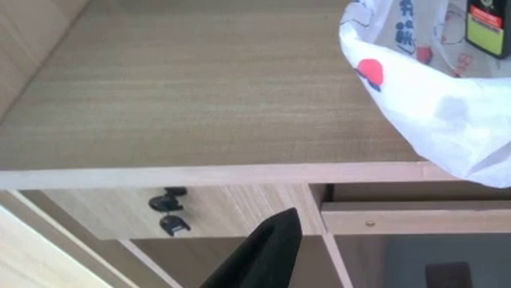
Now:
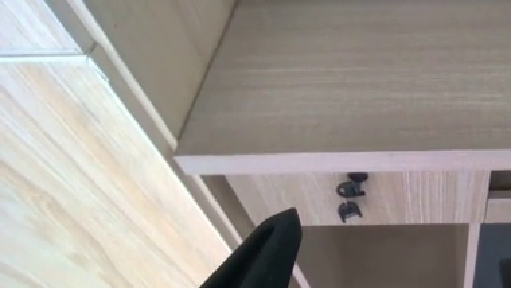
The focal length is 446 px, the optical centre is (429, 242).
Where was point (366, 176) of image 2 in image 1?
[184, 191]
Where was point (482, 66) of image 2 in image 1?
[307, 77]
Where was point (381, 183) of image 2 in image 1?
[204, 197]
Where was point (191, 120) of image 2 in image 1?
[1, 134]
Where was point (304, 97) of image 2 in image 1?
[119, 111]
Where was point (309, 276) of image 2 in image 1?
[193, 286]
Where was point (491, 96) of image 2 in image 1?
[307, 108]
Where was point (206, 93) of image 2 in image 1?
[21, 106]
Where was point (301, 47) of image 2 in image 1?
[134, 59]
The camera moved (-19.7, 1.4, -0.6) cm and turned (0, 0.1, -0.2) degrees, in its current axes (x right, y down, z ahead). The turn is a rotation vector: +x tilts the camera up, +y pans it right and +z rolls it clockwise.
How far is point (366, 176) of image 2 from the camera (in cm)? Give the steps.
In image 1: (184, 191)
Lens distortion: small
Without the rotation = (184, 191) rotated by (0, -0.1, 0.2) degrees = (183, 190)
Shift in x = 183 - 366 = -183 px
Pixels from centre = 183 - 429 = -246 px
Depth = (focal length * move right - pixels from centre * move ahead) / shift = (446 * (-19.7) - (-246) * (-0.6)) / (-183) = (-8786.2 - 147.6) / (-183) = -8933.8 / (-183) = 48.8 cm
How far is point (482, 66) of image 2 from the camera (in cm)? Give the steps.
In image 1: (307, 77)
Lens distortion: small
Without the rotation = (307, 77) rotated by (0, -0.1, 0.2) degrees = (307, 76)
Shift in x = 307 - 482 = -175 px
Pixels from centre = 307 - 429 = -122 px
Depth = (focal length * move right - pixels from centre * move ahead) / shift = (446 * (-19.7) - (-122) * (-0.6)) / (-175) = (-8786.2 - 73.2) / (-175) = -8859.4 / (-175) = 50.6 cm
